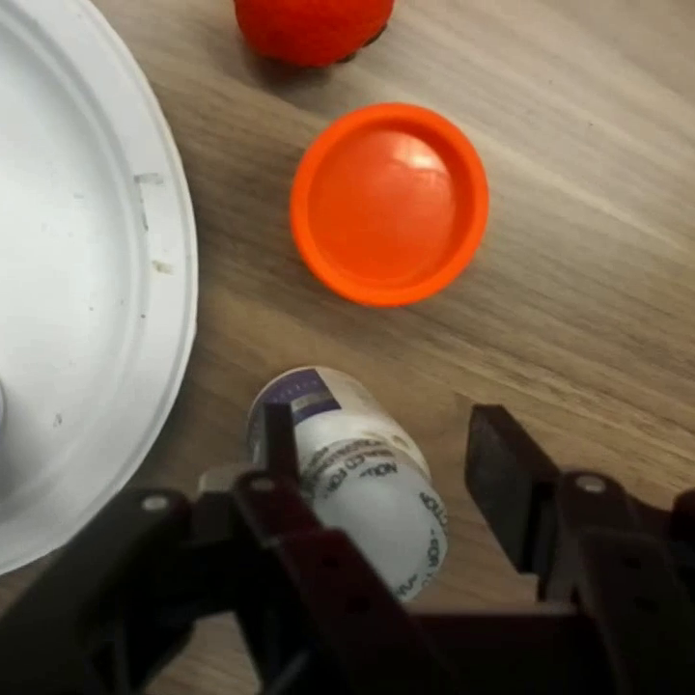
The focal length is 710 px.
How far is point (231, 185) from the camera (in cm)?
23.2
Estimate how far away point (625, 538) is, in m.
0.101
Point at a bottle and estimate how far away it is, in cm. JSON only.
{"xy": [368, 462], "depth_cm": 16.3}
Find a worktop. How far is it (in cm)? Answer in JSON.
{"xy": [678, 319], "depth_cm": 24.7}
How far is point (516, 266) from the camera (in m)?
0.242
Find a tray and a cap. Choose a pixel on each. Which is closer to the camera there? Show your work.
Tray: pixel (42, 232), depth ≈ 23.0 cm
Cap: pixel (382, 526), depth ≈ 16.4 cm
Comparison: 16.4 < 23.0
Closer to the camera: cap
